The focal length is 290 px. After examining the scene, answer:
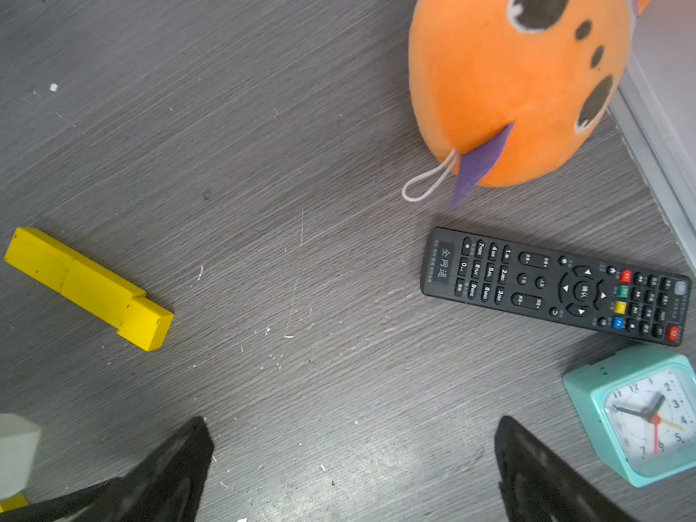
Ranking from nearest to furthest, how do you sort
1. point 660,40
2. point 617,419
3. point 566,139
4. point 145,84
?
point 566,139 → point 617,419 → point 660,40 → point 145,84

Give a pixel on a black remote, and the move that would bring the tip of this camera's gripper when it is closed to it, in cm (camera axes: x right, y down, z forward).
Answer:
(555, 289), offset (13.3, -3.4, 9.2)

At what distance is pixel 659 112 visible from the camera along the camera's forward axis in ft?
0.65

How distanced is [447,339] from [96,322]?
29.8 cm

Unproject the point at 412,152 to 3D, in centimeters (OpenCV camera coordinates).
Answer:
(5.0, -7.9, 22.5)

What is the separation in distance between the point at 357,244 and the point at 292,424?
0.14 metres

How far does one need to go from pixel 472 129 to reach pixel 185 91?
0.24m

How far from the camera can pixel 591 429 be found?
18.7cm

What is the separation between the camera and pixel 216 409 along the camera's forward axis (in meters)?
0.24

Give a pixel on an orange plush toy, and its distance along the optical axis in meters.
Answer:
(515, 91), 0.129 meters

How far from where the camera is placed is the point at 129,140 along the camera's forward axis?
266 millimetres

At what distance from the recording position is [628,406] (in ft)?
0.57

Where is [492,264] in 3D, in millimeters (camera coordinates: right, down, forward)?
(97, 2, 192)

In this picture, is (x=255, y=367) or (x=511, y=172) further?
(x=255, y=367)

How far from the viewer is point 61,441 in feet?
0.87

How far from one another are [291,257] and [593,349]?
0.23 meters

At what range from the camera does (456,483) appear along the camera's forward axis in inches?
8.26

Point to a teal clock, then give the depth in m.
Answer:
(645, 416), 0.170 m

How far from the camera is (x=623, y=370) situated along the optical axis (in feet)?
0.57

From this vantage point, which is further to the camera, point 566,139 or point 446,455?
point 446,455
